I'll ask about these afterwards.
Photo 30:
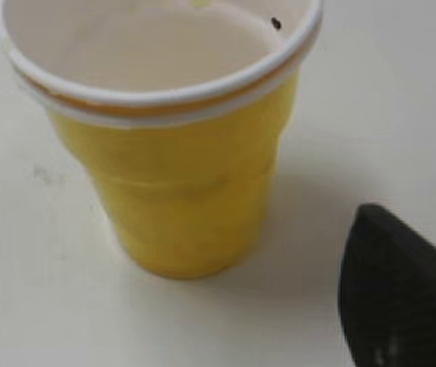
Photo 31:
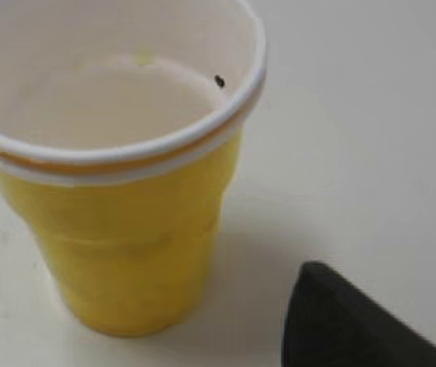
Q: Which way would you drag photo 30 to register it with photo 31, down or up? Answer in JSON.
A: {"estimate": "down"}
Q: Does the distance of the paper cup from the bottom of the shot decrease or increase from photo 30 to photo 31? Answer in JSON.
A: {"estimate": "decrease"}
